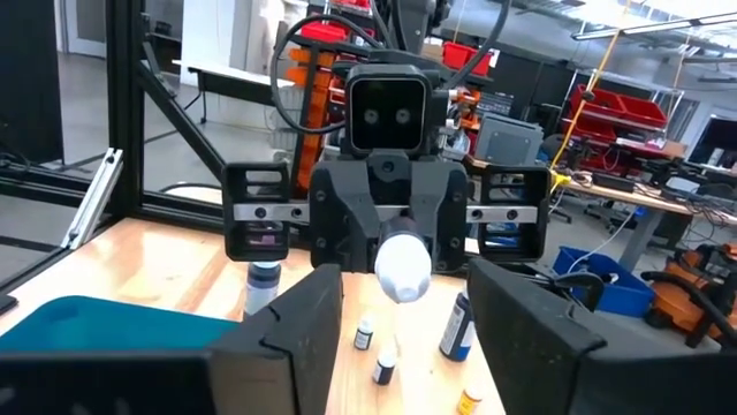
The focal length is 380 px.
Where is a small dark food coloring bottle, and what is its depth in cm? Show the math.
Location: (387, 356)
Opposite edges: (379, 384), (391, 348)
Size in pixels = sqrt((391 - 379)^2 + (384 - 348)^2) = 38 px
Physical size ≈ 4.0 cm
Distance from the camera = focal length * physical size / size in pixels = 380 * 4.0 / 38 = 40.0 cm
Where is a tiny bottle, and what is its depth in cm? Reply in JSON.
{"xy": [458, 333], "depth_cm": 42.5}
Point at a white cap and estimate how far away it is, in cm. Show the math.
Location: (403, 265)
Opposite edges: (379, 281), (428, 256)
Size in pixels = sqrt((428 - 379)^2 + (281 - 256)^2) = 55 px
Physical size ≈ 1.7 cm
Distance from the camera = focal length * physical size / size in pixels = 380 * 1.7 / 55 = 11.7 cm
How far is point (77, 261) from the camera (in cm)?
45.8
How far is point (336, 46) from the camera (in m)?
2.343
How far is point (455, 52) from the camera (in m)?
2.047
